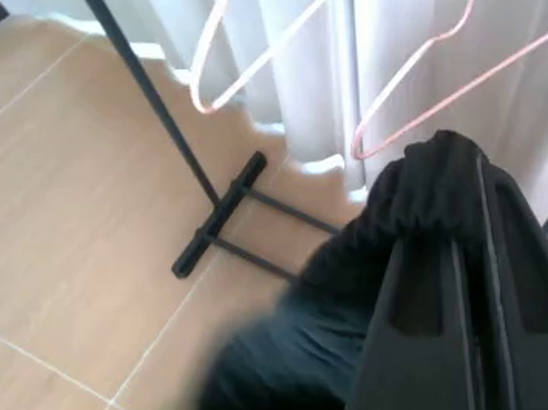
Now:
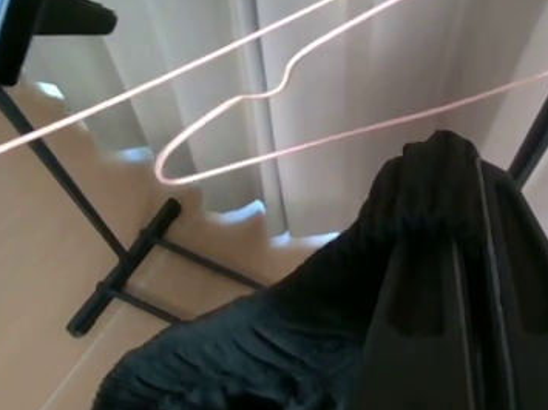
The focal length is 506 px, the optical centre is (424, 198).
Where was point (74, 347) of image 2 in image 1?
[179, 288]
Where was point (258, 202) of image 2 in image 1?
[338, 154]
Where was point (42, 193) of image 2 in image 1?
[143, 146]
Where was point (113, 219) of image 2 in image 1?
[210, 168]
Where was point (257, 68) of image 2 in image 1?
[351, 11]
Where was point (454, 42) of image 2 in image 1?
out of view
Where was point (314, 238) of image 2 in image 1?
hidden
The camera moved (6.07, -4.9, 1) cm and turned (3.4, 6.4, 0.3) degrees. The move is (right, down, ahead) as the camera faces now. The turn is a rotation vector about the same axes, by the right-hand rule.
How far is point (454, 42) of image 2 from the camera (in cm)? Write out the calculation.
Match in image 1: out of view, so can't triangulate
Estimated depth ≈ 73.2 cm
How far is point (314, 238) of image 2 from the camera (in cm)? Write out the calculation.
Match in image 1: hidden, so can't triangulate
Estimated depth ≈ 141.3 cm
